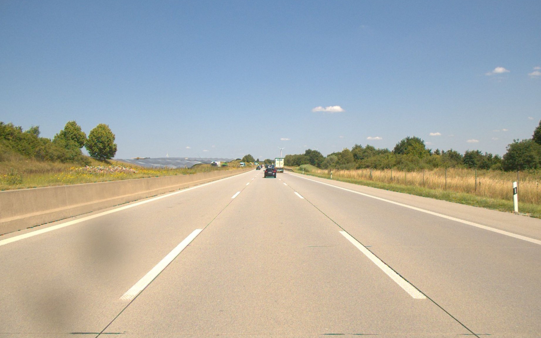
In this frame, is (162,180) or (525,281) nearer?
(525,281)

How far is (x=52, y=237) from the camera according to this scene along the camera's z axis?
33.3 feet

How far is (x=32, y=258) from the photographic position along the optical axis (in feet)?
25.8

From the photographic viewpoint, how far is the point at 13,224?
11002 millimetres

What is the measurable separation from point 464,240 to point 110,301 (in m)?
7.62

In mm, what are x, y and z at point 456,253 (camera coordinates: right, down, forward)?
(3380, 1458, 8573)

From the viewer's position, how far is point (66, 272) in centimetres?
683

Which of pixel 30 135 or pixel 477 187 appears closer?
pixel 477 187

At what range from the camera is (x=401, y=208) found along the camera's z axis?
1823 centimetres

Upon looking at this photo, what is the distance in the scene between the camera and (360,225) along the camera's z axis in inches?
497

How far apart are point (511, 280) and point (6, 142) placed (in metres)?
70.5

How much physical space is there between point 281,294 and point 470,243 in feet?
18.6

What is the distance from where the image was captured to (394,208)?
18298 millimetres

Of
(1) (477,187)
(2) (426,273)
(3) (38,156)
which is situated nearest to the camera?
(2) (426,273)

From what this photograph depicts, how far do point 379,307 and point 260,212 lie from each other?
10963 mm

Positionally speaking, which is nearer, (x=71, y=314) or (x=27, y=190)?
(x=71, y=314)

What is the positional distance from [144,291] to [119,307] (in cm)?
69

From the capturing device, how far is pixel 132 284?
6.28m

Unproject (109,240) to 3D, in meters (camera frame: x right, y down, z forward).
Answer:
(-3.33, 1.42, 9.85)

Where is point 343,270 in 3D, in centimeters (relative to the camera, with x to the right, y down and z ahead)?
(110, 146, 713)

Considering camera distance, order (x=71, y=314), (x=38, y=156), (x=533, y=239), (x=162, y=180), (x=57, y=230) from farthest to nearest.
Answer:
(x=38, y=156) > (x=162, y=180) > (x=57, y=230) > (x=533, y=239) > (x=71, y=314)

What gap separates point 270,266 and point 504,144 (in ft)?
252

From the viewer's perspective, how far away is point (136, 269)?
7053mm
